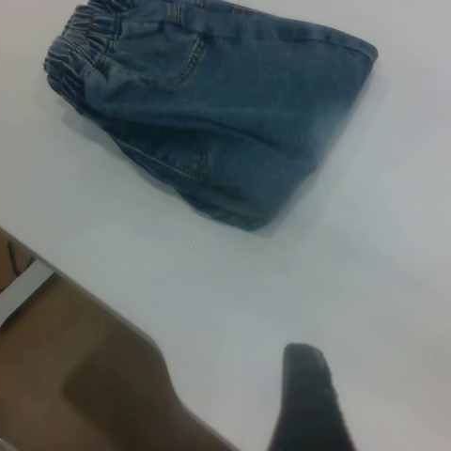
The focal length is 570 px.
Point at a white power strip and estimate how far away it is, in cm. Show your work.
Position in the image: (16, 292)
Edges: (8, 286), (24, 302)
Apparent span = √((24 − 8)² + (302 − 286)²) = 23 px
Real span ≈ 5.9 cm
Distance from the camera = focal length × real span ÷ apparent span = 570 × 5.9 ÷ 23 = 146.2 cm
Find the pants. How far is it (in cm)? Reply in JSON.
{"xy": [222, 102], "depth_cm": 46.9}
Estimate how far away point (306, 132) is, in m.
0.461
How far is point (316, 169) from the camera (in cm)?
49.8
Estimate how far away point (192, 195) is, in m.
0.467
